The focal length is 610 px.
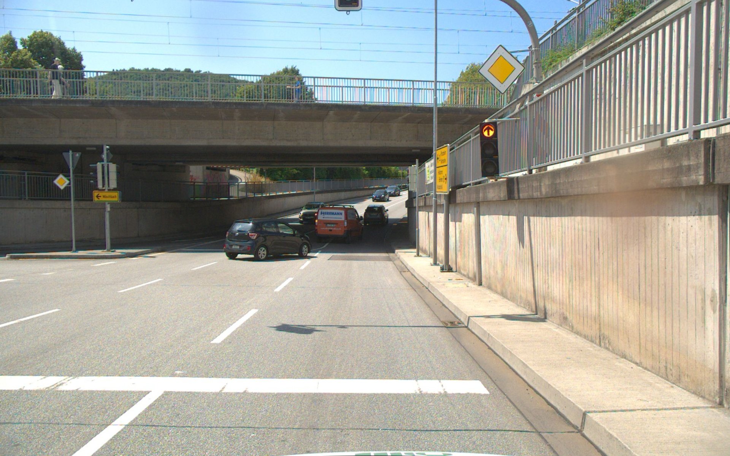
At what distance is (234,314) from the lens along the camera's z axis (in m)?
10.1

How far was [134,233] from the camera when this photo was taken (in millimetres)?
34794

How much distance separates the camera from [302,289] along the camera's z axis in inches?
545

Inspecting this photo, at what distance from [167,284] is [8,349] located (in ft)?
24.2

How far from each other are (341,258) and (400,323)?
14574mm

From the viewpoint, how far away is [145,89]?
89.9 ft

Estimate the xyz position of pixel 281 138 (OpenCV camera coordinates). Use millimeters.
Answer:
(-4569, -4140, 31198)

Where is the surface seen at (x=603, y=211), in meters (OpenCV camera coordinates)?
(2.60, -0.13, 6.85)

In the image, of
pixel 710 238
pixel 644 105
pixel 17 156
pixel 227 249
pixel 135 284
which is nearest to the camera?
pixel 710 238

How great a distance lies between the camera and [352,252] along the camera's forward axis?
27050mm

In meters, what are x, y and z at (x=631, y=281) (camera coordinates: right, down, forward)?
(2.65, 0.56, 6.25)

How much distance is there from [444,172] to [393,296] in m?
4.95

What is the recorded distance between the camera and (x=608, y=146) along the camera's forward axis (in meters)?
6.96

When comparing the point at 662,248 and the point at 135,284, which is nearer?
the point at 662,248

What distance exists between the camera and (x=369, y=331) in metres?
8.75

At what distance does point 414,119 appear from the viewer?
31.1 m

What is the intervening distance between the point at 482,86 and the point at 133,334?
6708 millimetres

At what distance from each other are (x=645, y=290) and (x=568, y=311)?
227 cm

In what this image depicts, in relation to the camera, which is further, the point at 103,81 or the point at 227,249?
the point at 103,81

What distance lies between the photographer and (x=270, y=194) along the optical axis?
6269 cm

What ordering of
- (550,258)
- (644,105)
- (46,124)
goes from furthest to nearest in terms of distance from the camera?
(46,124) > (550,258) > (644,105)

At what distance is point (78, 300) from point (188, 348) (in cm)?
544

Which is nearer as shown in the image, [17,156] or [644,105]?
[644,105]
